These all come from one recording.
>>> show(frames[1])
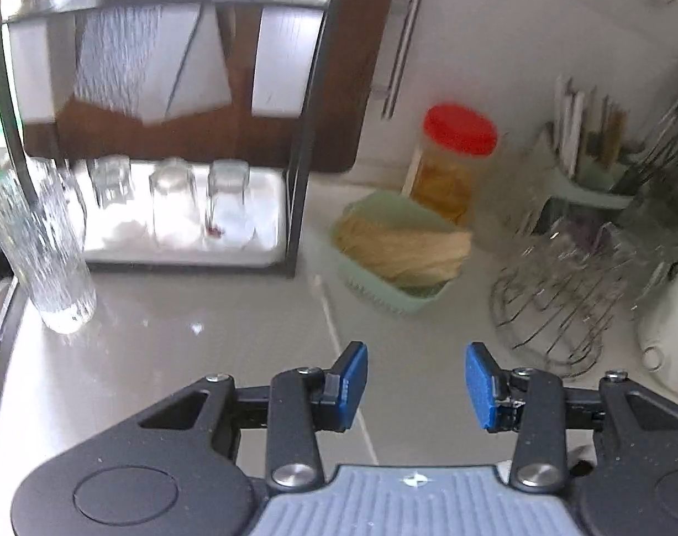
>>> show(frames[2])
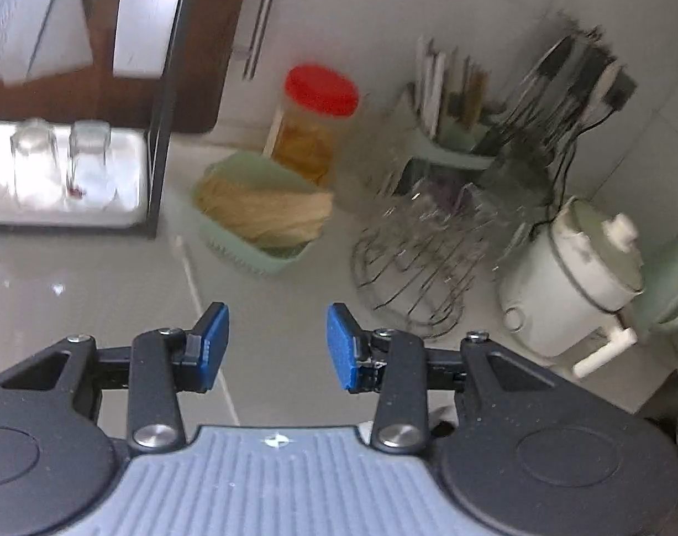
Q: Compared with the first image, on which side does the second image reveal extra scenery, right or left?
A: right
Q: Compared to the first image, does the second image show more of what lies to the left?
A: no
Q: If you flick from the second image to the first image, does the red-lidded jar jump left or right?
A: right
